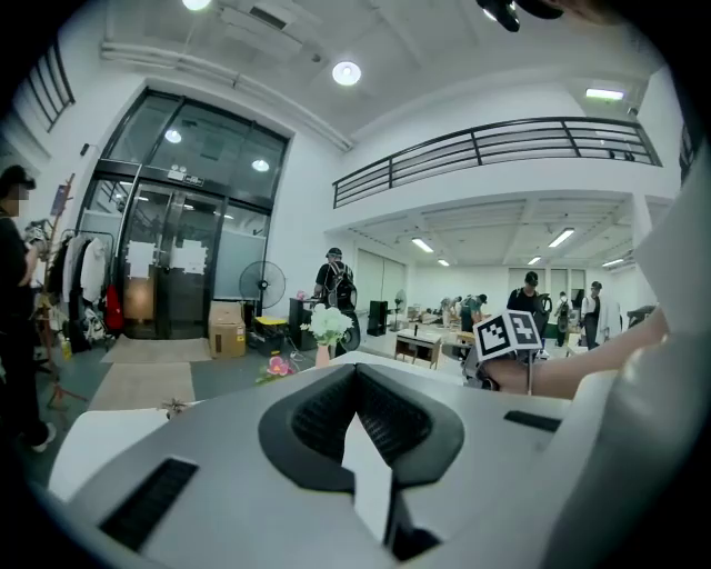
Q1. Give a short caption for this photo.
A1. Gripper's view of a busy, high-ceilinged workspace

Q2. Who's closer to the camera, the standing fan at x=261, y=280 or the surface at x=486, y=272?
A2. the standing fan at x=261, y=280

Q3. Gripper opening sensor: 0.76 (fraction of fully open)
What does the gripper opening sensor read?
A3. The gripper opening sensor reads 0.76 of fully open.

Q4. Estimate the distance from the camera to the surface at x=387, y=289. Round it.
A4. approx. 6.6 metres

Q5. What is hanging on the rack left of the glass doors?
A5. Clothes are hanging on the rack.

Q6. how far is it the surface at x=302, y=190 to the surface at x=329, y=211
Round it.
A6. approx. 0.9 metres

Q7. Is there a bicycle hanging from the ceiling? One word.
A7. No

